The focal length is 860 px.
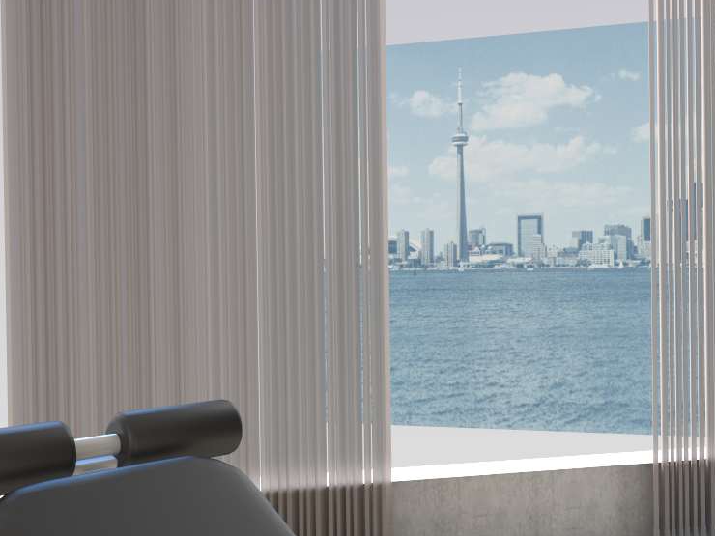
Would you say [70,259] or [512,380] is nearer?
[70,259]

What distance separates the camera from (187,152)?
2589mm

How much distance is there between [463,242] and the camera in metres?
32.2

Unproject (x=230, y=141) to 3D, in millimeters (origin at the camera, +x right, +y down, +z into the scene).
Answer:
(-383, -382, 2613)

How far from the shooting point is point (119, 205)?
8.31 ft

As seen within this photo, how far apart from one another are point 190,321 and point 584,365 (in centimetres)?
2971

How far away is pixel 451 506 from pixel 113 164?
151cm

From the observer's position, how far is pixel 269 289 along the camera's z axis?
2.61 m

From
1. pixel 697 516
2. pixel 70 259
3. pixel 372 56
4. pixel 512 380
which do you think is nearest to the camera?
pixel 70 259

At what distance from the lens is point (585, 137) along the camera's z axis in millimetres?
30817

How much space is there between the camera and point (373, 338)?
105 inches

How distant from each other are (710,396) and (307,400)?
55.1 inches

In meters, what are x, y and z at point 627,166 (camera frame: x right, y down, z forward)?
(9.66, -3.63, 30.32)

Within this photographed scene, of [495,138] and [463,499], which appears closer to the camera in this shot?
[463,499]

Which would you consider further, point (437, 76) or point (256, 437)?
point (437, 76)

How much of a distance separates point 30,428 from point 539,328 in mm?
31113

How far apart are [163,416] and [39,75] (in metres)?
1.63

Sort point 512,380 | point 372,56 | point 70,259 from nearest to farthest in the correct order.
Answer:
point 70,259, point 372,56, point 512,380

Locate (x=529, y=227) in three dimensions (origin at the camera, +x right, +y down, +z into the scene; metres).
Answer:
(6.34, -1.50, 31.46)

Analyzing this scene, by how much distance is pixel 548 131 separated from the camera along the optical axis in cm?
3124

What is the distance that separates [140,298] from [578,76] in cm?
3048

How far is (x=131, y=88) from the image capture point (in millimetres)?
2544

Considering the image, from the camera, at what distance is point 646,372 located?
30094mm
